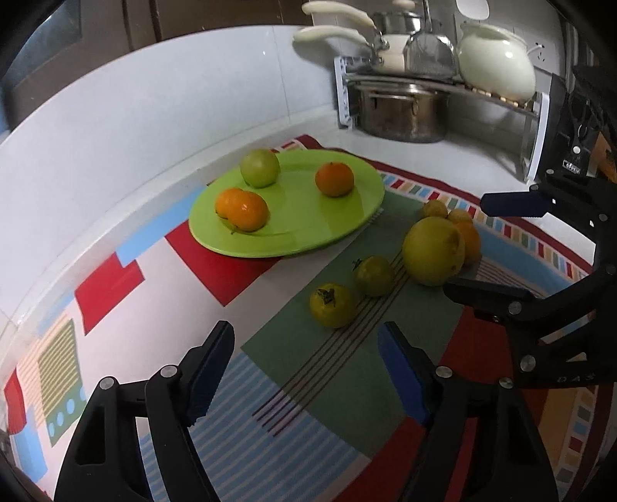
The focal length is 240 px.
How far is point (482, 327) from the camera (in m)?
0.130
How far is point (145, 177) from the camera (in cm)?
25.0
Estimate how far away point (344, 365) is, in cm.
13.3
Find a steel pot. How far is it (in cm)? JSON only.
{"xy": [399, 112], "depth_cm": 33.6}
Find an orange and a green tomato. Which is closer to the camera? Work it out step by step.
Orange: at (335, 177), depth ≈ 23.3 cm
Green tomato: at (260, 168), depth ≈ 26.7 cm
Compare the depths: 23.3 < 26.7
Answer: orange
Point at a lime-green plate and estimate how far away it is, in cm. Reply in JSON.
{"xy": [305, 220], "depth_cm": 23.0}
